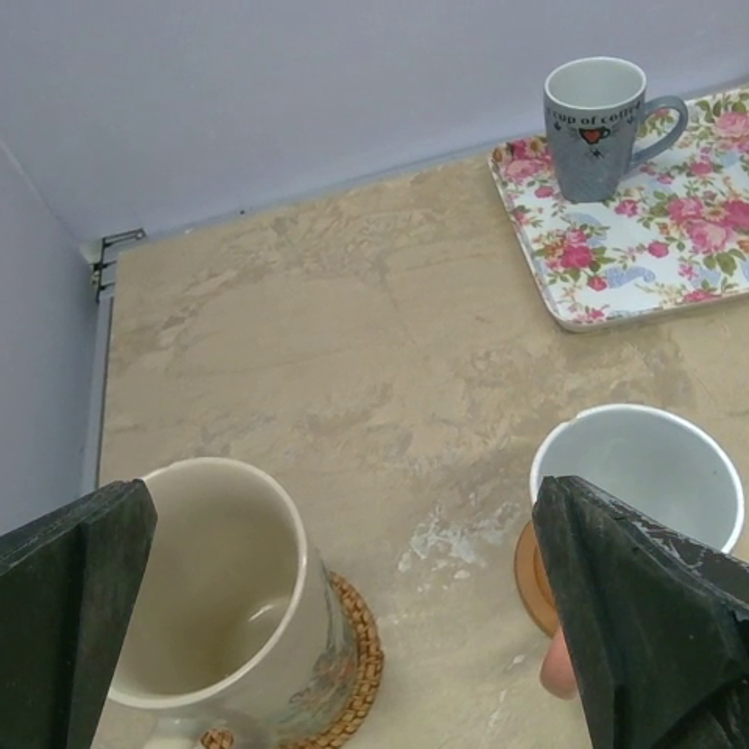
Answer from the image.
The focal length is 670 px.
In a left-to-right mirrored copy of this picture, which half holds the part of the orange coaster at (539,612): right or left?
Left.
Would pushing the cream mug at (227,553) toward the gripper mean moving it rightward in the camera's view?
Yes.
